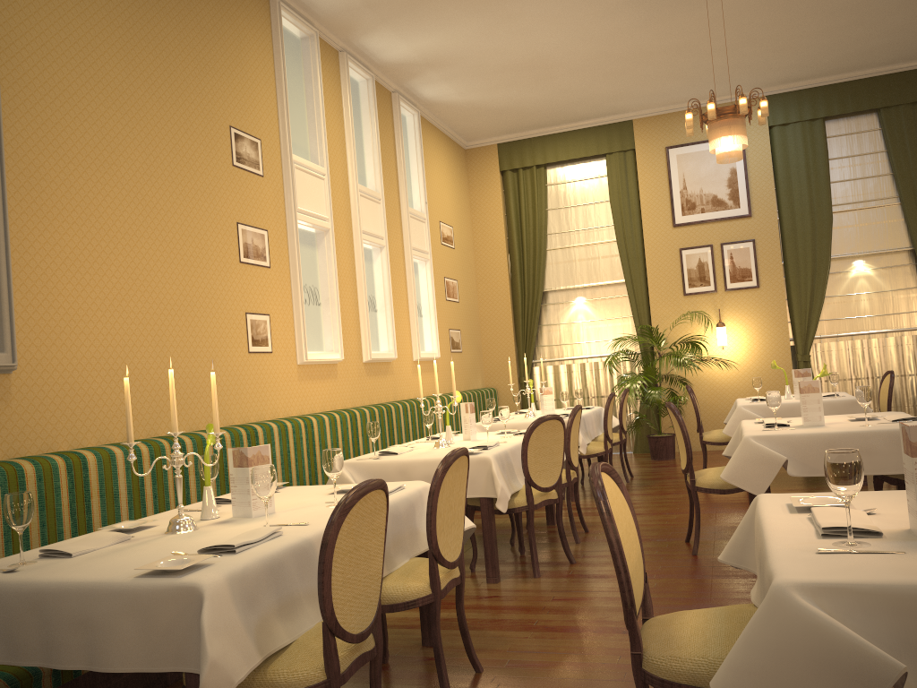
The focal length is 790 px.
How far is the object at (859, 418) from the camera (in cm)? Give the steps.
Endpoints: (848, 419), (878, 417)
True size ≈ 18.3 cm
Size in pixels = √((878 − 848)² + (419 − 417)²) = 30 px
Distance from the camera = focal length × true size / size in pixels = 790 × 18.3 / 30 = 481.9 cm
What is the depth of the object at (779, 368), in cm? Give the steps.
Endpoints: (773, 360), (790, 397)
True size ≈ 38.6 cm
Size in pixels = √((790 − 773)² + (397 − 360)²) = 41 px
Distance from the camera = focal length × true size / size in pixels = 790 × 38.6 / 41 = 743.8 cm
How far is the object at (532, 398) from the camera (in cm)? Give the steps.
Endpoints: (533, 380), (533, 414)
True size ≈ 36.1 cm
Size in pixels = 414 − 380 = 34 px
Distance from the camera = focal length × true size / size in pixels = 790 × 36.1 / 34 = 838.8 cm
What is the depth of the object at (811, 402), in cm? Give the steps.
Endpoints: (809, 378), (813, 426)
True size ≈ 28.9 cm
Size in pixels = √((813 − 809)² + (426 − 378)²) = 48 px
Distance from the camera = focal length × true size / size in pixels = 790 × 28.9 / 48 = 475.6 cm
